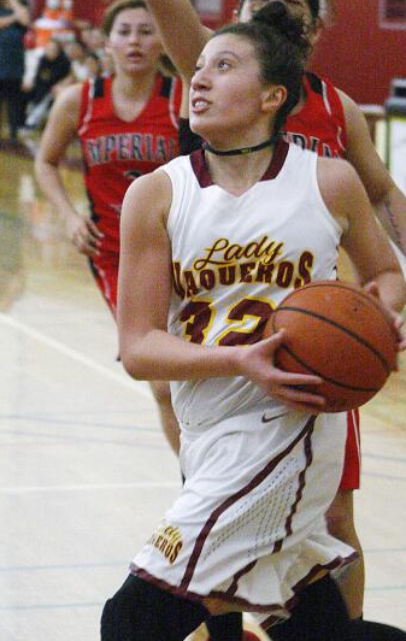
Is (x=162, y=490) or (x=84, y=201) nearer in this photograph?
(x=162, y=490)

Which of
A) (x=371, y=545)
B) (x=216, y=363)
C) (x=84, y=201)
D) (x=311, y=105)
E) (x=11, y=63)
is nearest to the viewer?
(x=216, y=363)

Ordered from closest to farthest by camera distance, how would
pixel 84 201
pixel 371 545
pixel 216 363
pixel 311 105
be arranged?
pixel 216 363 < pixel 311 105 < pixel 371 545 < pixel 84 201

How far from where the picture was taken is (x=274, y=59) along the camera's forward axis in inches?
118

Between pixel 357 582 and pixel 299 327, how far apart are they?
1.00 metres

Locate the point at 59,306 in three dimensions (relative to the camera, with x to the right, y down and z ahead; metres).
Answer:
(-0.80, -0.08, 9.35)

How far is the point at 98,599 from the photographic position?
4551 mm

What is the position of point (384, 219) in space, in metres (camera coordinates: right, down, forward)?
(0.41, -0.23, 3.83)

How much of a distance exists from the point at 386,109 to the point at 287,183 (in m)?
11.2

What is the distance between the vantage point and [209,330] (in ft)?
9.78

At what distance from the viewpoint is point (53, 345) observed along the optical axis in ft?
27.0

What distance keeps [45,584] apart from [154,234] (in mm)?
1977

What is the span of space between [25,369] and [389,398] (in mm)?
1655

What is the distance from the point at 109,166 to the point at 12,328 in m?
3.49

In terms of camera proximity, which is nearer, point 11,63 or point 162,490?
point 162,490

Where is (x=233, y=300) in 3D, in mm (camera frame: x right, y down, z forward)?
(53, -35, 2970)

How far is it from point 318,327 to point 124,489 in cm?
301

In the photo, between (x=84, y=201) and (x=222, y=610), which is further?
(x=84, y=201)

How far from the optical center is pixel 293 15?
3575 mm

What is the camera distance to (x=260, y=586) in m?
2.91

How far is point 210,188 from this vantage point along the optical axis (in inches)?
117

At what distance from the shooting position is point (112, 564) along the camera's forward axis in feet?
16.0

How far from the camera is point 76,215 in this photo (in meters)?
5.28
